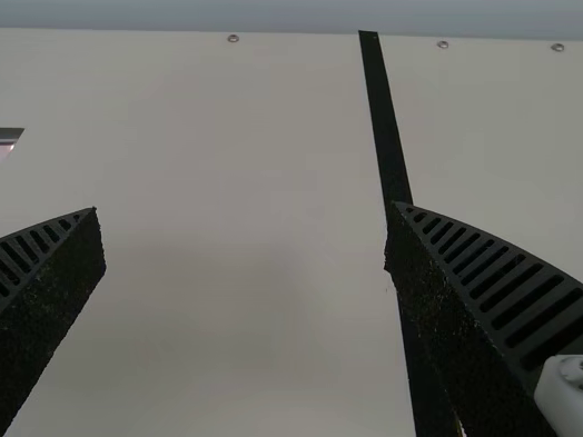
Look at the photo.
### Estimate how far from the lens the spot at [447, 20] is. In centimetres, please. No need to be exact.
It's 59 cm away.

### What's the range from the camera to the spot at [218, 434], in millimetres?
253 mm.

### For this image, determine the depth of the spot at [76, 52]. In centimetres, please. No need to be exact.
Roughly 51 cm from the viewpoint.

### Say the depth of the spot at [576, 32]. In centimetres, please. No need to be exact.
61 cm, roughly.

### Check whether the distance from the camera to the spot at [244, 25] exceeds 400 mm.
yes

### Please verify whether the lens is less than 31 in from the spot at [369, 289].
yes

